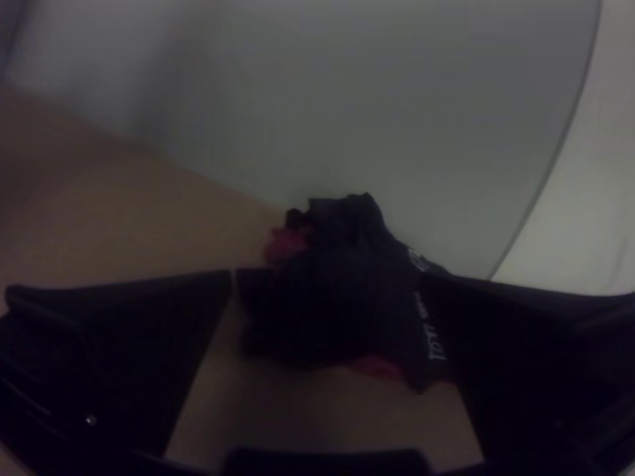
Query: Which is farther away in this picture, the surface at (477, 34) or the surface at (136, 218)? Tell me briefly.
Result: That would be the surface at (477, 34).
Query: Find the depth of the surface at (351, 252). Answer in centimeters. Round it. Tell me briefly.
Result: That's 32 cm.
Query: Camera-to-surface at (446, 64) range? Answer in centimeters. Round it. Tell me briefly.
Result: Approximately 54 cm.
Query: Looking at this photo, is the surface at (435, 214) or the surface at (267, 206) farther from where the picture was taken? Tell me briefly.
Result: The surface at (435, 214) is deeper.
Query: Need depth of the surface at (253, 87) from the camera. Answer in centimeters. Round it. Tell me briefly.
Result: It's roughly 58 cm from the lens.
